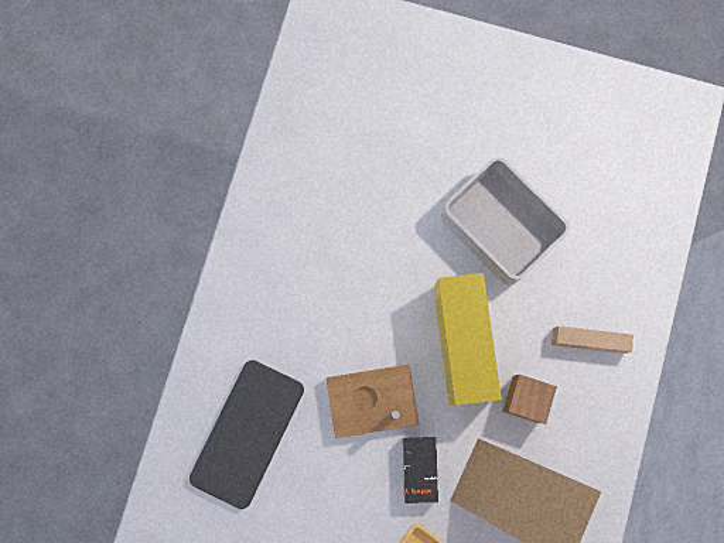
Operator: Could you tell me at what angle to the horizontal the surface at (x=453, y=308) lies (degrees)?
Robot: 0
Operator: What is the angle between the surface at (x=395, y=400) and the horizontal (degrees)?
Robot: 0
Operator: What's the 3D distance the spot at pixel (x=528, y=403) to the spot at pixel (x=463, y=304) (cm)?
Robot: 12.2
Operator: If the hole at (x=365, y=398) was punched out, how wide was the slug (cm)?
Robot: 2.6
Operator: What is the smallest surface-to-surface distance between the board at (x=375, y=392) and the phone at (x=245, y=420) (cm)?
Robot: 2.5
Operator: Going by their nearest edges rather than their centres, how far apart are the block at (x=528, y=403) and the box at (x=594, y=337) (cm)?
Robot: 4.4
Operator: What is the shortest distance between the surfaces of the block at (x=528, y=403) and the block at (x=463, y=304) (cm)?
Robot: 1.4
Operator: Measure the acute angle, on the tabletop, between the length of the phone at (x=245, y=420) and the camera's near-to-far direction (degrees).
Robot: 24
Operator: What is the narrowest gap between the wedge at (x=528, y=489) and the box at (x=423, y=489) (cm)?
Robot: 1.4
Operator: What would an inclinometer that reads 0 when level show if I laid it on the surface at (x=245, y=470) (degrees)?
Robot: 0
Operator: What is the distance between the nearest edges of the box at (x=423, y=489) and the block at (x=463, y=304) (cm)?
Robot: 3.6
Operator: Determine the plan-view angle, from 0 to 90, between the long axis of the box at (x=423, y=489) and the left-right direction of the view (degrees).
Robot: 89
